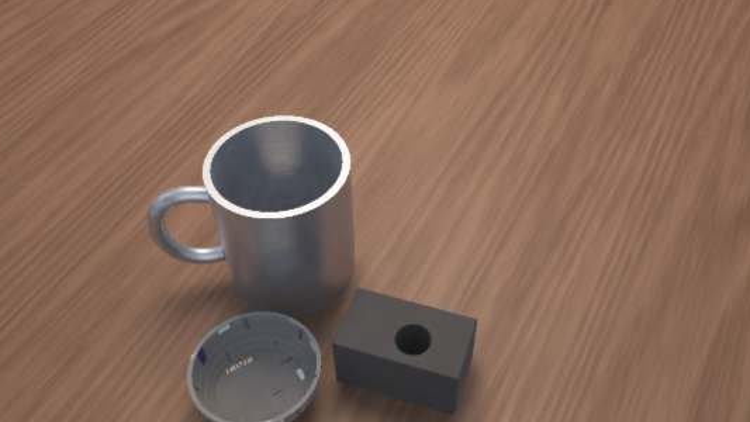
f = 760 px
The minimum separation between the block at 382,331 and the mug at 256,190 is 23 mm.
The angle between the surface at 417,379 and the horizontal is 90°.
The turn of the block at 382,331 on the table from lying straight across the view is 19°.
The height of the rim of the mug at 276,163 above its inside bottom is 82 mm.
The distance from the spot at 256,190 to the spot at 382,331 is 130 mm.
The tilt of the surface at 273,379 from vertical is 90°.
